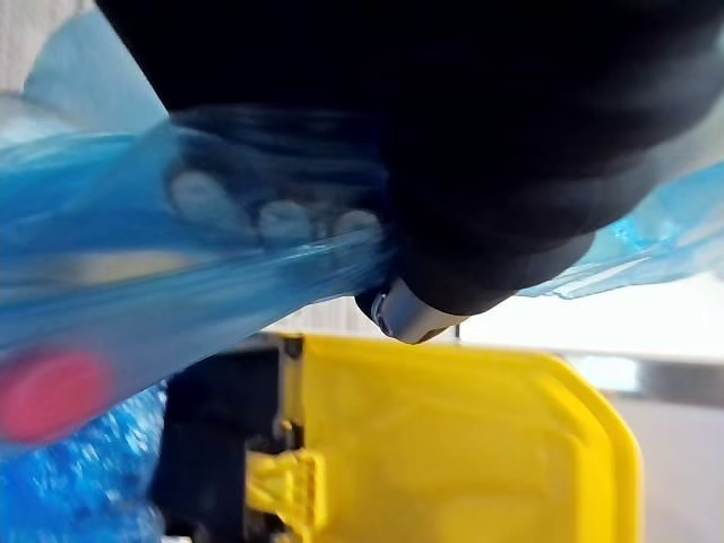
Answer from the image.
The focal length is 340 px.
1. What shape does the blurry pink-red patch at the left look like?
Roughly round or oval
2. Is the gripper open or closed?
It can't be told for sure, because the dark gripper is partly hidden by blue plastic and its jaws aren't clearly visible.
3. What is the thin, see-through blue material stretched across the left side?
Plastic film, likely a bag
4. how far away is pixel x=71, y=293 from the camera in this shot
0.097 meters
